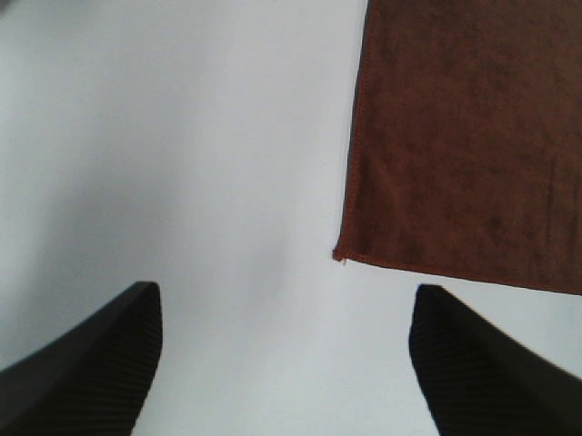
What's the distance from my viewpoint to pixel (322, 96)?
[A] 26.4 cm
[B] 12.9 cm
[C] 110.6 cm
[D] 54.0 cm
[A]
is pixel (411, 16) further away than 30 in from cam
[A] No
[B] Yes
[A]
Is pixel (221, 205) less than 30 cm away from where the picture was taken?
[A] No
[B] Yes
[B]
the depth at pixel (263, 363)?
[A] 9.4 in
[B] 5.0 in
[A]
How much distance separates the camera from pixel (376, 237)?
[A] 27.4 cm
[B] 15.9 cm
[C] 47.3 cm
[A]
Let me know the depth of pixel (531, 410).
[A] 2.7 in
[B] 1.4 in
[A]
